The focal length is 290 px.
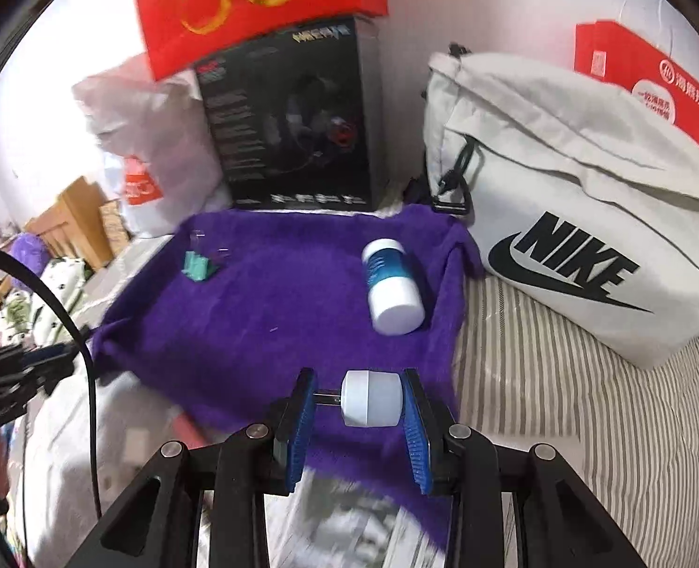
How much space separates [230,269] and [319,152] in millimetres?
164

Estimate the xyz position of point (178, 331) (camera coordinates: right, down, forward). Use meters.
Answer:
(-0.167, 0.043, 0.243)

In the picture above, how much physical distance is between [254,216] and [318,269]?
10.7 centimetres

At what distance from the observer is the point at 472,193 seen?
0.20 m

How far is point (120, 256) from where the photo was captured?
39.1cm

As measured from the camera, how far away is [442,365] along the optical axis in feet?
0.51

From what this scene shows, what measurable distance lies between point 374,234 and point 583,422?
0.24 meters

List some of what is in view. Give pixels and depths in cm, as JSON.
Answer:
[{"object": "bottle", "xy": [392, 289], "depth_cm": 19.8}, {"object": "grey Nike bag", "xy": [587, 218], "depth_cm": 14.2}, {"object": "small white plug", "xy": [374, 399], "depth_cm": 10.4}, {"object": "clip", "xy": [197, 264], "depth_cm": 28.8}]

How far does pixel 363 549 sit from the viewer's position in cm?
11.1

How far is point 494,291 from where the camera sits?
0.24m

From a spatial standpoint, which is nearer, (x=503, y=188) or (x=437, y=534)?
(x=437, y=534)

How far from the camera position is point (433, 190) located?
249 millimetres

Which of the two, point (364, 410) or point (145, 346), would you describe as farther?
point (145, 346)

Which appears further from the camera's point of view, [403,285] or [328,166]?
[328,166]

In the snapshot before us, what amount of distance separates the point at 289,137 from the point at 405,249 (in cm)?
18.8

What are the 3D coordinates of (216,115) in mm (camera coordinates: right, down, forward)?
(-168, -215, 293)

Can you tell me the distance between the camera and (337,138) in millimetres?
289

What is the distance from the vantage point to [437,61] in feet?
0.58
